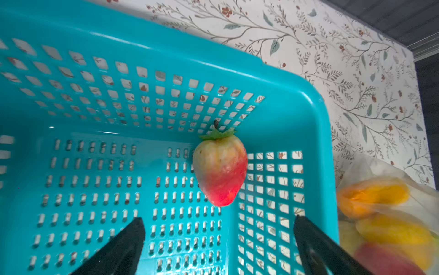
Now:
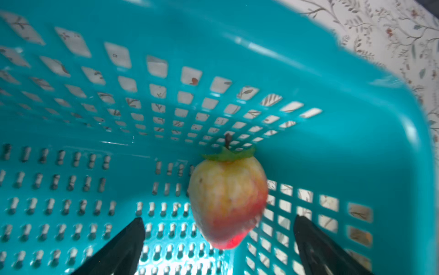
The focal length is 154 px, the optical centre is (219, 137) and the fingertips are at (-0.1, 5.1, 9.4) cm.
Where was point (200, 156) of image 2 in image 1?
[199, 138]
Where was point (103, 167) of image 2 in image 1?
[131, 153]
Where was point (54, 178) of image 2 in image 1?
[99, 162]
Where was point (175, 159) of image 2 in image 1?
[182, 144]
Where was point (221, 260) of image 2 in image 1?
[220, 220]
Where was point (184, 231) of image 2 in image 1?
[191, 198]
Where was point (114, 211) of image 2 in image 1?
[140, 184]
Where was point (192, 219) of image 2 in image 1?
[197, 188]
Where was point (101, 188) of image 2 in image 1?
[131, 168]
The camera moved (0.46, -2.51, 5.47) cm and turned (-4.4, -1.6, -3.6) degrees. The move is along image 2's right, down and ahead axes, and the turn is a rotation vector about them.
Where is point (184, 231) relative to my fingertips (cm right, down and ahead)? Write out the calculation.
Match in image 1: (191, 198)
Lens distortion: small
With the camera's turn undone = (191, 198) rotated by (4.4, 1.6, 3.6) degrees = (193, 183)
Parallax in y = 183 - 231 = -48 px
Pixels from centre = 183 - 137 = 46 px
Depth = (focal length * move down - pixels from centre * move ahead) / parallax = (154 * (-2.51) - 46 * 5.47) / (-48) = (-386.54 - 251.62) / (-48) = -638.16 / (-48) = 13.3 cm
Right of the camera: about -3.0 cm
Down from the camera: about 7.6 cm
Offset = (right, down, depth) - fingertips = (-3.0, 7.6, 13.3) - (-0.1, 5.1, 9.4) = (-2.9, 2.5, 3.9) cm
Is that point where the fingertips would close? no
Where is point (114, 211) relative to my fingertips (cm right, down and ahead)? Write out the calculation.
Match in image 1: (140, 184)
Lens distortion: small
With the camera's turn undone = (140, 184) rotated by (4.4, 1.6, 3.6) degrees = (144, 166)
Parallax in y = 166 - 211 = -45 px
Pixels from centre = 166 - 137 = 29 px
Depth = (focal length * move down - pixels from centre * move ahead) / parallax = (154 * (-2.51) - 29 * 5.47) / (-45) = (-386.54 - 158.63) / (-45) = -545.17 / (-45) = 12.1 cm
Right of the camera: about -8.3 cm
Down from the camera: about 5.4 cm
Offset = (right, down, depth) - fingertips = (-8.3, 5.4, 12.1) - (-0.1, 5.1, 9.4) = (-8.2, 0.3, 2.7) cm
Is that point where the fingertips would close? no
